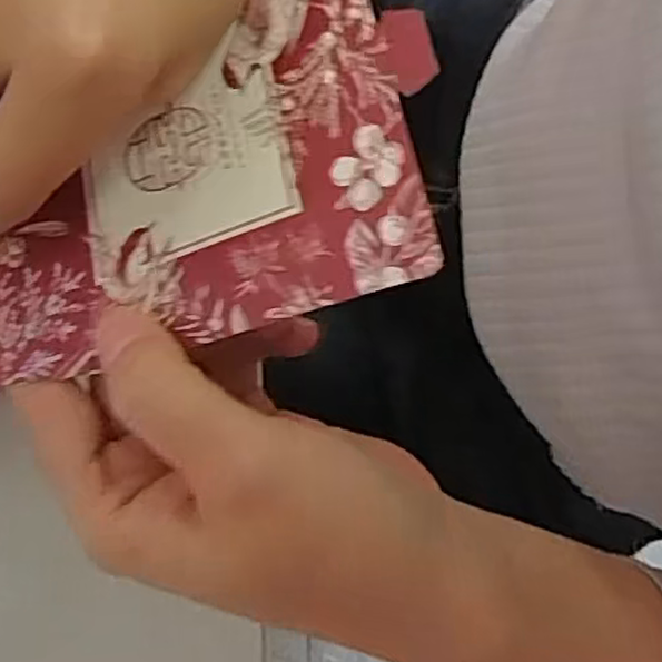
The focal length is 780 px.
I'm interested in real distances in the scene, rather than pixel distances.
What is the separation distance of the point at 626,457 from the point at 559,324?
0.203 feet

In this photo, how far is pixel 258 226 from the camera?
172 millimetres

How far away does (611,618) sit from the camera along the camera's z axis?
0.230 metres

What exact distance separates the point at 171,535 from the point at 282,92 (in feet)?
0.333

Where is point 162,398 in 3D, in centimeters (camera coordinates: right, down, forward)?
(-3.5, 1.4, 16.0)

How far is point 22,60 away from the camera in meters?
0.130

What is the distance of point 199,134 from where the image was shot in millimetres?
182

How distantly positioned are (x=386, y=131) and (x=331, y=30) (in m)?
0.030

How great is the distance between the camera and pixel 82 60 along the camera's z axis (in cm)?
13.1

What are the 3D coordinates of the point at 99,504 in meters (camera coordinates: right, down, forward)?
(-0.051, 0.037, 0.171)

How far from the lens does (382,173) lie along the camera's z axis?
0.164 metres

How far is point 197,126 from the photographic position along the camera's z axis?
0.601ft

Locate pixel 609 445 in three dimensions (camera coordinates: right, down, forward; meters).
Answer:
(0.116, 0.046, 0.358)

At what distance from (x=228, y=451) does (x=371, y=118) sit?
76 mm

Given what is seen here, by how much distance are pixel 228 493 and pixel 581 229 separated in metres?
0.243

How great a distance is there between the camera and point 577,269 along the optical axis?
357 millimetres

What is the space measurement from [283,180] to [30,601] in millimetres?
168

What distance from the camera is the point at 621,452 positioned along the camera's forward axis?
352 millimetres
